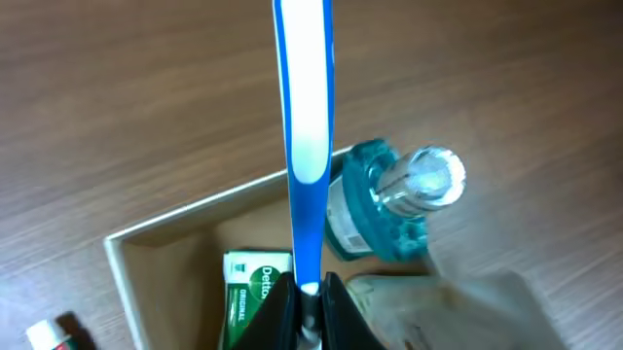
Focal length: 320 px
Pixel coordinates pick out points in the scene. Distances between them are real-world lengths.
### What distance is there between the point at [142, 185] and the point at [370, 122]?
23.7 centimeters

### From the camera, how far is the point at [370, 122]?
35.0 centimeters

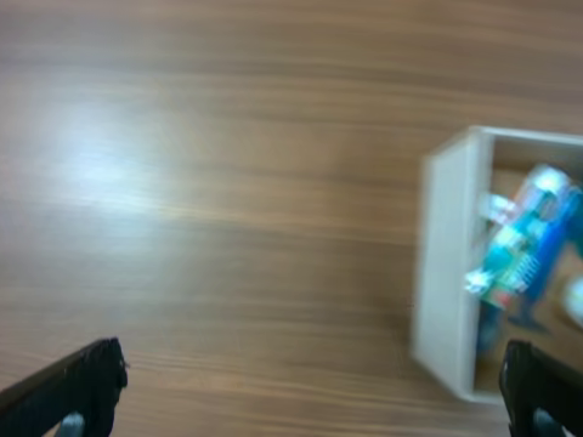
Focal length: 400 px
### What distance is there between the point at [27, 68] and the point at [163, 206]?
18.1 centimeters

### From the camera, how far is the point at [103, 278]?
36.1 centimeters

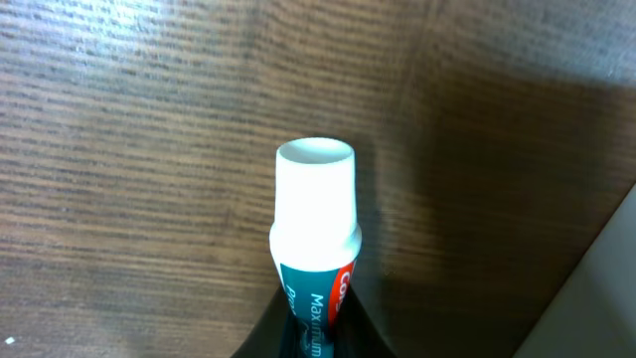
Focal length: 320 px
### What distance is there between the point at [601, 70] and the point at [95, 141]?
12.6 centimeters

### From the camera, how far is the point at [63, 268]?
9.1 centimeters

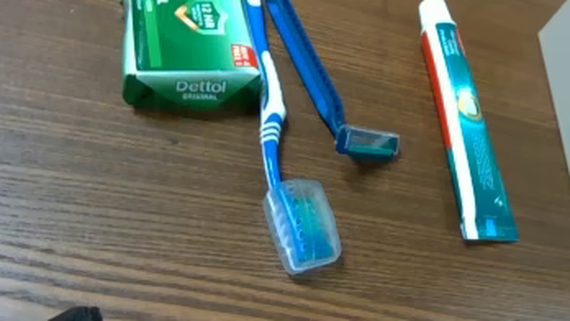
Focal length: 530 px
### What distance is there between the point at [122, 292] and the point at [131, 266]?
1.0 centimeters

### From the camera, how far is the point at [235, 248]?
21.5 centimeters

